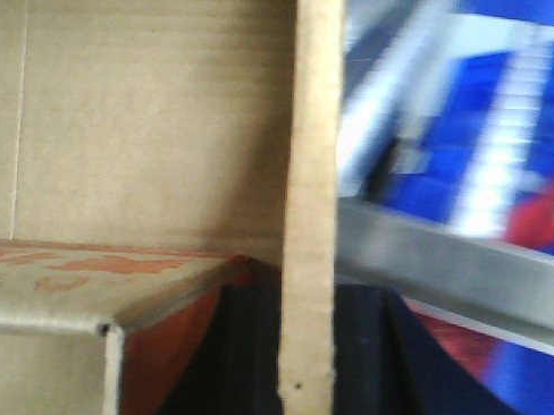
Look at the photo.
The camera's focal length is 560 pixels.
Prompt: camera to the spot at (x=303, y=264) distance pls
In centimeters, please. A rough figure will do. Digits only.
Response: 8

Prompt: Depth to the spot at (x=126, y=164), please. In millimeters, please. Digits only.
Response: 276

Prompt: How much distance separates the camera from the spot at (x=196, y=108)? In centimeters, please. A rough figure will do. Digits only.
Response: 27

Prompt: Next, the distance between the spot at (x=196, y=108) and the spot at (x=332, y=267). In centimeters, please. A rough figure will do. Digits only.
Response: 20

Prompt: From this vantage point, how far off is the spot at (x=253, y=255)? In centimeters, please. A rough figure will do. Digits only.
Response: 27

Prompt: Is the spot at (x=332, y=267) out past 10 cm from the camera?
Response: No.

